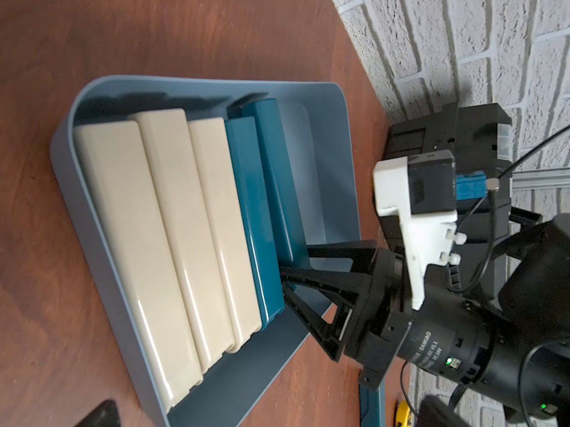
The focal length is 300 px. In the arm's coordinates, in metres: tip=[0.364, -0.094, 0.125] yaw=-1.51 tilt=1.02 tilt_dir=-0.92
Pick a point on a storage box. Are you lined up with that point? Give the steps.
Storage box: pixel (202, 421)
Going straight down, the gripper lands at: (132, 351)
Offset right in the image ≈ 0.050 m
Offset up in the image ≈ -0.054 m
Image right, in the arm's axes = (cos(yaw), sin(yaw)) = (cos(-1.51), sin(-1.51)) = (0.061, -0.998)
Image up, in the arm's axes = (-sin(yaw), cos(yaw)) = (0.998, 0.061)
Move = offset right × image right + offset up × image up = 0.050 × (0.061, -0.998) + (-0.054) × (0.998, 0.061) = (-0.051, -0.053) m
New position = tip + move = (0.364, -0.094) + (-0.051, -0.053) = (0.313, -0.147) m
Distance to move = √((-0.051)² + (-0.053)²) = 0.074 m
Lined up (within 0.02 m)? 0.074 ≥ 0.02, so no
